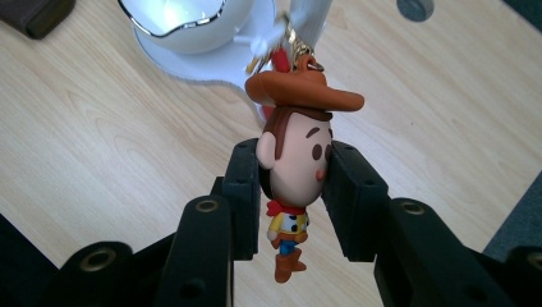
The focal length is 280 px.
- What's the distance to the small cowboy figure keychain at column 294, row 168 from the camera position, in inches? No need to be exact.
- 4 in
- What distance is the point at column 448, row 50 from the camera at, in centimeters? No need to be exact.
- 35 cm
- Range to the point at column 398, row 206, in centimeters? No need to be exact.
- 7 cm
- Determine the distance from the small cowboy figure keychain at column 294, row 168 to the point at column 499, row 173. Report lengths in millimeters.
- 362 mm
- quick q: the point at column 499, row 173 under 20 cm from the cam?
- no
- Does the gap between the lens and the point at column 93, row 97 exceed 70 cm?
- no
